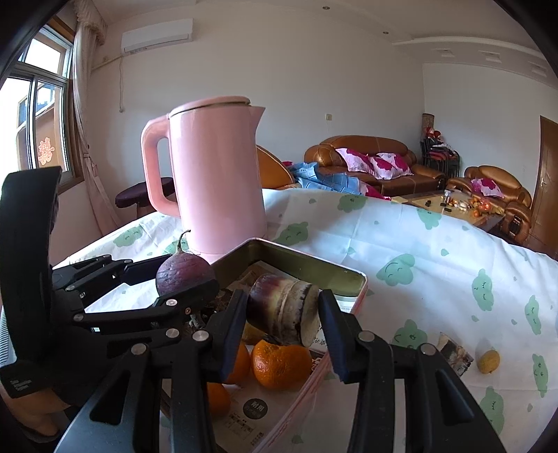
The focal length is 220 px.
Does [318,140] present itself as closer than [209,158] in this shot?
No

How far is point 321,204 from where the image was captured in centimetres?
35.8

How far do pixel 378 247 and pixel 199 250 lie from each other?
0.267 metres

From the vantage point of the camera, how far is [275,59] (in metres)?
1.876

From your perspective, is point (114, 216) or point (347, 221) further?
point (114, 216)

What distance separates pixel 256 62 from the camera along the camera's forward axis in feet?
5.978

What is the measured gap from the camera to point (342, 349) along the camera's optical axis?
71mm

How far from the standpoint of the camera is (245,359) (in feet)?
0.472

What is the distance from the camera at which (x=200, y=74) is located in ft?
5.453

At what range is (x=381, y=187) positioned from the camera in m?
2.026

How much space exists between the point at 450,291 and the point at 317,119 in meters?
2.759

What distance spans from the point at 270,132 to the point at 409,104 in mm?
2860

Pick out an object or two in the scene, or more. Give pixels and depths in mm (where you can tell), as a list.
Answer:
- tray (296, 265): 246 mm
- small yellow fruit (488, 361)
- radish (185, 274): 147 mm

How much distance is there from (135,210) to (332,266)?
2.292 meters

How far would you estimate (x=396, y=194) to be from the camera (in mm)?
2116

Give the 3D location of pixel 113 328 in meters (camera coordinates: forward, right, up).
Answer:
(0.081, -0.091, -0.048)

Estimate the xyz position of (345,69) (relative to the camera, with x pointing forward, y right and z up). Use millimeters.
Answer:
(2216, 902, 2419)
